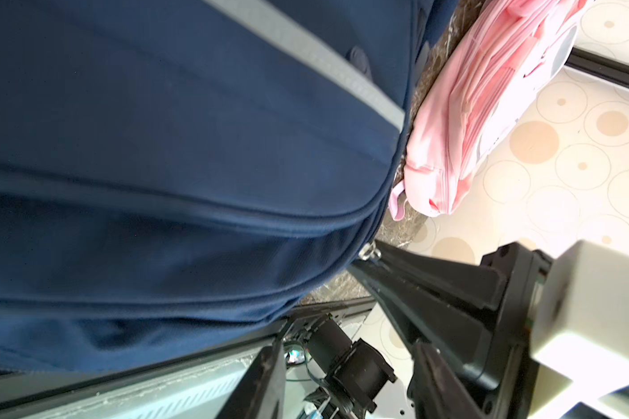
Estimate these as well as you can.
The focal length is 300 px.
In image space from the wrist cam, does the gripper go up or down toward the navy backpack at (167, 81)?
Go up to aim at the navy backpack at (167, 81).

Exercise: find the lateral displacement from the fingertips to the navy backpack at (167, 81). (Unit: centimeters) Round it.
4cm left to line up with the navy backpack at (167, 81).

How far does the camera sit from the navy backpack at (167, 81)? (Unit: centimeters) Round it.
Its depth is about 7cm.

